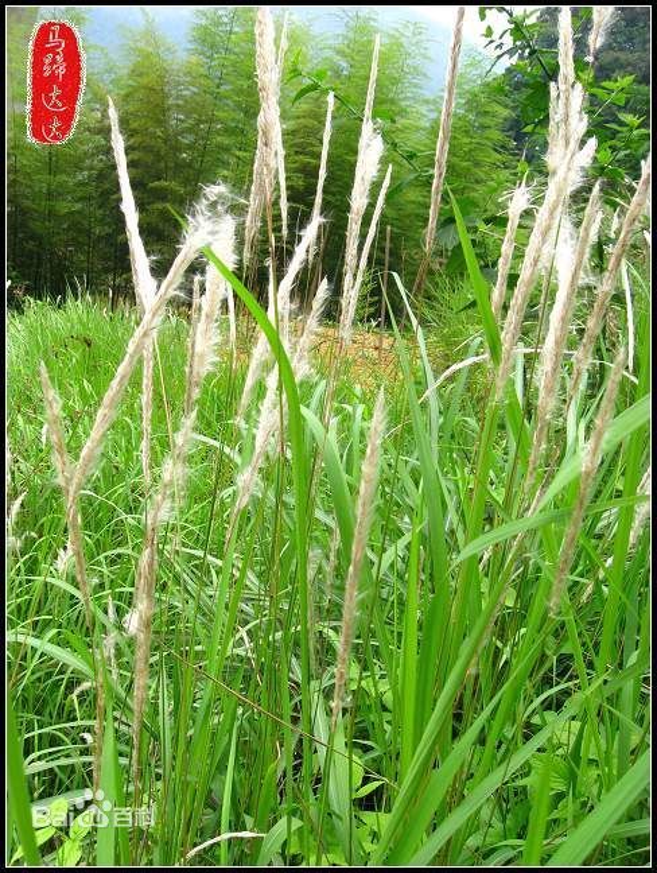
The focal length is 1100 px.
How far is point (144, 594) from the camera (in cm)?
49.5
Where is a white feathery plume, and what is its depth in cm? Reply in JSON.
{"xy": [137, 278], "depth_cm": 56.6}
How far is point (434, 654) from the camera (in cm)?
59.9
